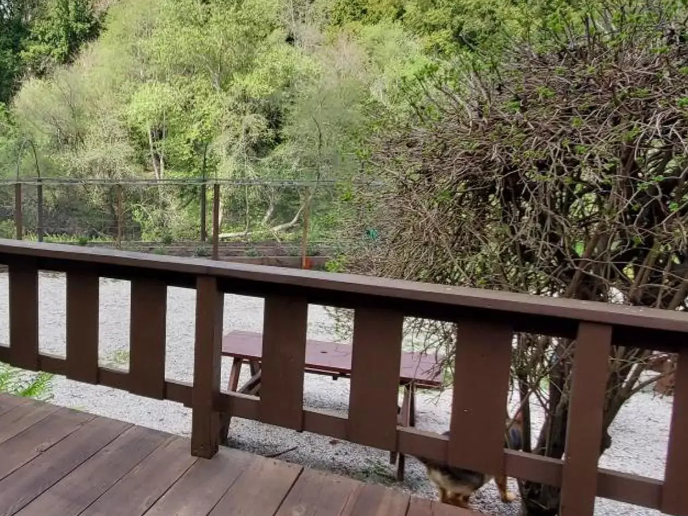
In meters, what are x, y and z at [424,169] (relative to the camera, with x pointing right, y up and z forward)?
(0.27, 0.34, 2.65)

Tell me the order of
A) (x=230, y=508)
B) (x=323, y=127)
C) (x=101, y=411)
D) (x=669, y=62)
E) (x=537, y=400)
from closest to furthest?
1. (x=230, y=508)
2. (x=669, y=62)
3. (x=537, y=400)
4. (x=101, y=411)
5. (x=323, y=127)

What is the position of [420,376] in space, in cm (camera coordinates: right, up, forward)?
(36, -65, 399)

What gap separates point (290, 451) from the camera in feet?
13.6

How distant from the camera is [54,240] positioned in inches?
344

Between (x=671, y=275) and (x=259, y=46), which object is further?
(x=259, y=46)

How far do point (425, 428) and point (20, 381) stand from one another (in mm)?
2743

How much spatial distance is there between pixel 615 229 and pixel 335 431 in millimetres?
1109

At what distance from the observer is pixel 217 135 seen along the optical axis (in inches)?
470

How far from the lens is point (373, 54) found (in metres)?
13.1

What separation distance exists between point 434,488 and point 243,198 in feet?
20.9

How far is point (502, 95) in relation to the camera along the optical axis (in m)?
2.57

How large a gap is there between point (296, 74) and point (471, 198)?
33.3 ft

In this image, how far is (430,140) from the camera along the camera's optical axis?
2649mm

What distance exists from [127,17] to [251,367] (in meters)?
12.3

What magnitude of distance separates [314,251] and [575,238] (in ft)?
21.8

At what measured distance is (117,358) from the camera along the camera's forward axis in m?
4.96

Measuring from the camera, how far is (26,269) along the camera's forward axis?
2297mm

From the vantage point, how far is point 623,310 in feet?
6.42

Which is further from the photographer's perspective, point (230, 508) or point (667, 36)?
point (667, 36)

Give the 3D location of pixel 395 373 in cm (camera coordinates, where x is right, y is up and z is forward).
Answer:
(12, -33, 209)

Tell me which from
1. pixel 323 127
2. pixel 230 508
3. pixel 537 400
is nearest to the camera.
pixel 230 508
